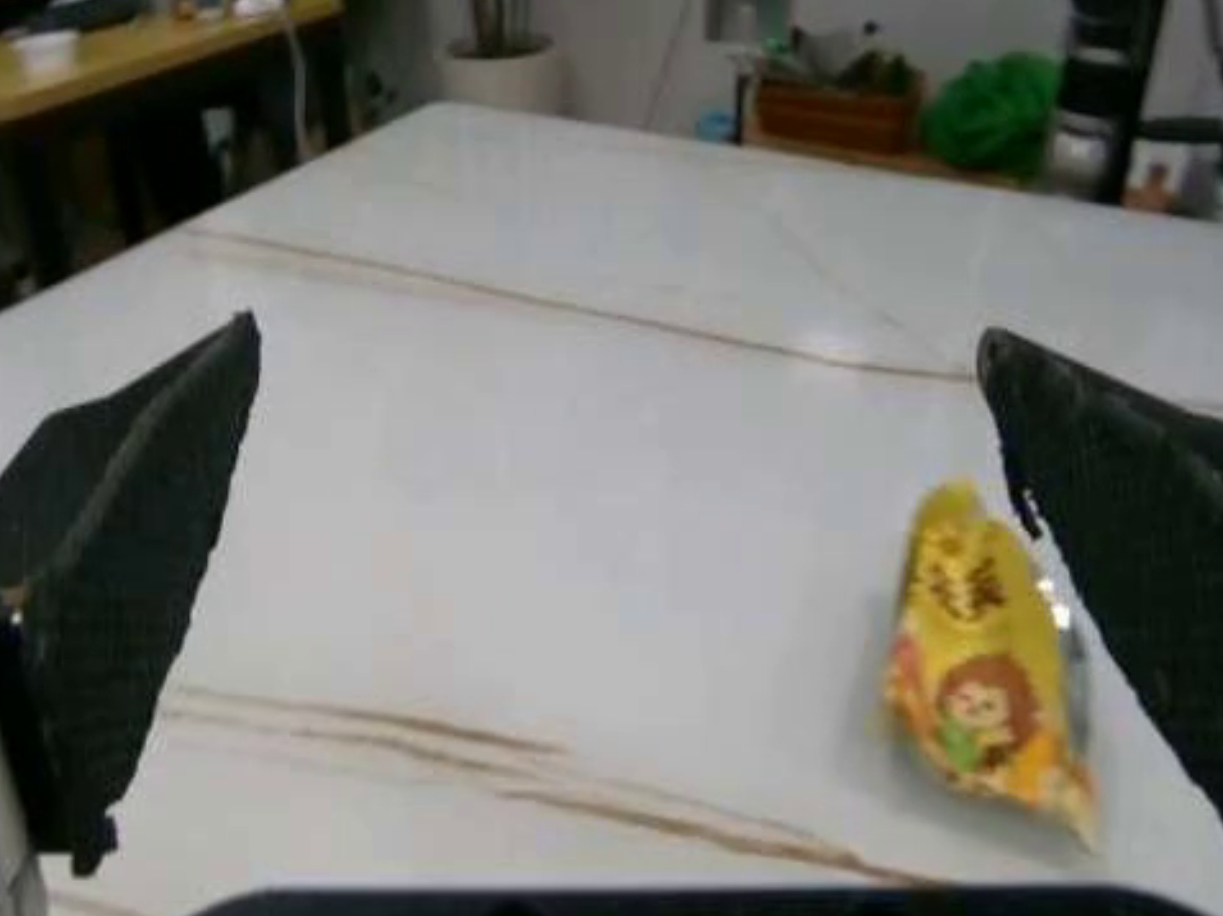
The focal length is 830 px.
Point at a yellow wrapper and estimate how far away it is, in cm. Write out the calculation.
Location: (985, 670)
Edges: (882, 685), (1063, 651)
Size in pixels = sqrt((1063 - 882)**2 + (685 - 651)**2) = 184 px
Physical size ~ 6.3 cm
Distance = focal length * physical size / size in pixels = 830 * 6.3 / 184 = 28.4 cm
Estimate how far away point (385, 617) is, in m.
0.383
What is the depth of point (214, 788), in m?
0.319
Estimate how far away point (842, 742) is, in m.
0.319
